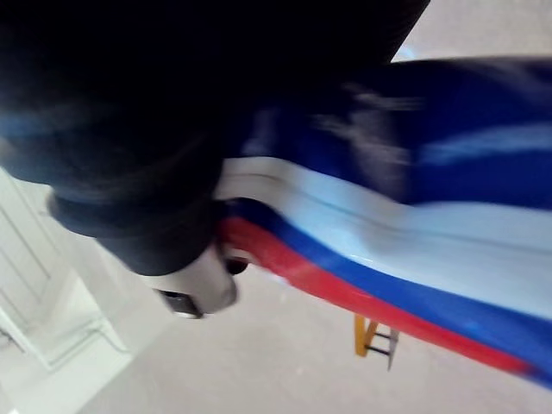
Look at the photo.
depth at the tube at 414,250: 61 millimeters
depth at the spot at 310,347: 642 millimeters
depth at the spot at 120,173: 61 millimeters
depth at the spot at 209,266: 99 millimeters
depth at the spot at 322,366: 647 millimeters
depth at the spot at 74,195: 62 millimeters
